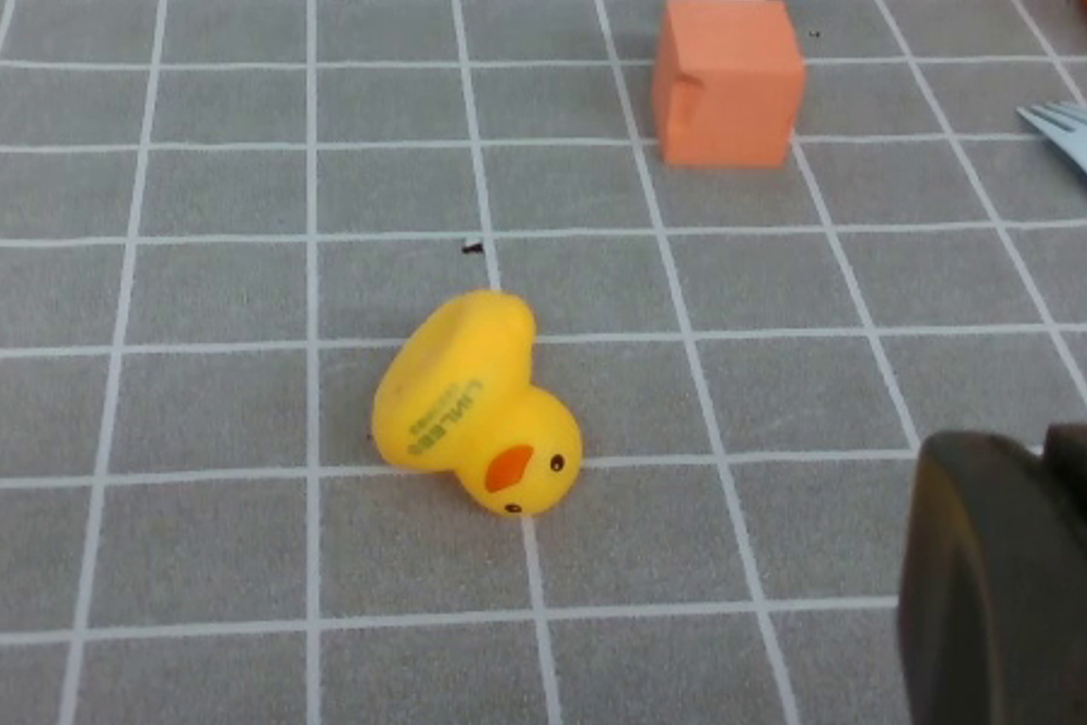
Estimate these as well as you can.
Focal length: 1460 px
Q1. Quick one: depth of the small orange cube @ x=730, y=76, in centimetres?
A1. 42.1 centimetres

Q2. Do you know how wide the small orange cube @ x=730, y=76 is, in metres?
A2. 0.043 metres

